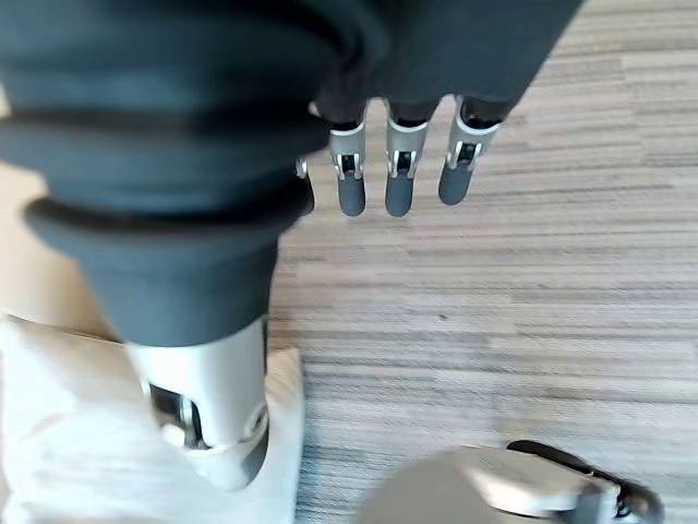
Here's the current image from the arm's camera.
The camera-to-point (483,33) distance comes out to 6.0 cm.
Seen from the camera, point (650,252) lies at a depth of 58.2 cm.
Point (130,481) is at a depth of 33.8 cm.
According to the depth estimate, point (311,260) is 70.9 cm from the camera.
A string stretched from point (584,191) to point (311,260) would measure 52.7 cm.
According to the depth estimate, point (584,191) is 63.7 cm from the camera.
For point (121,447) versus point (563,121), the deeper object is point (563,121).
